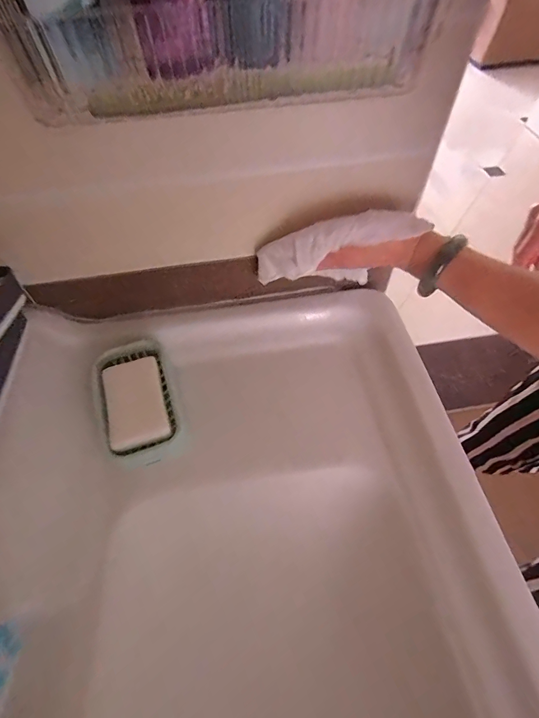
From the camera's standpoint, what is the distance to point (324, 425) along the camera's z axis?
45.8 centimetres

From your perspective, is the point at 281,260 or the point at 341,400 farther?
the point at 341,400

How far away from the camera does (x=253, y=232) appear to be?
1.322 ft

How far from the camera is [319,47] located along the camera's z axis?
23.2 cm

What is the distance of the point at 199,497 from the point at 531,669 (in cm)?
33.8

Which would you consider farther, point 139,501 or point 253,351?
point 253,351

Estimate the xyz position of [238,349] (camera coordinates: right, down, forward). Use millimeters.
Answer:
(-41, -13, 466)

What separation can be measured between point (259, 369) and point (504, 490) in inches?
27.44

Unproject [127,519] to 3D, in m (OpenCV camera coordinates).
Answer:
(-0.151, 0.171, 0.382)

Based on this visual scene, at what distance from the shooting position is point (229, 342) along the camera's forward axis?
46.6cm

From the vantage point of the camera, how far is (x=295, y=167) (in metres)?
0.361

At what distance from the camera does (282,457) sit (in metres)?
0.449

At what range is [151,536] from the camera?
387 mm

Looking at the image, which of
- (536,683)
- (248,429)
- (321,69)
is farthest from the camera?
(248,429)

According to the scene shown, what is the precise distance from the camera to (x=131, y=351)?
422 millimetres

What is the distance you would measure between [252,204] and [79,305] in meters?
0.249

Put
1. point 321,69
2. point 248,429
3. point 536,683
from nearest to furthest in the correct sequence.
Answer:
1. point 321,69
2. point 536,683
3. point 248,429

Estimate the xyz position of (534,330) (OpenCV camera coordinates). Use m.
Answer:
(0.238, -0.025, 0.323)

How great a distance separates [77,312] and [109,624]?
340mm

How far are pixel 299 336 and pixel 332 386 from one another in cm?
7.8

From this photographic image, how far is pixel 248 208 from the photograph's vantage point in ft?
1.264

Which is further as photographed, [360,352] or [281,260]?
[360,352]

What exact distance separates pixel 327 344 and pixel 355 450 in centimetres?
13.7
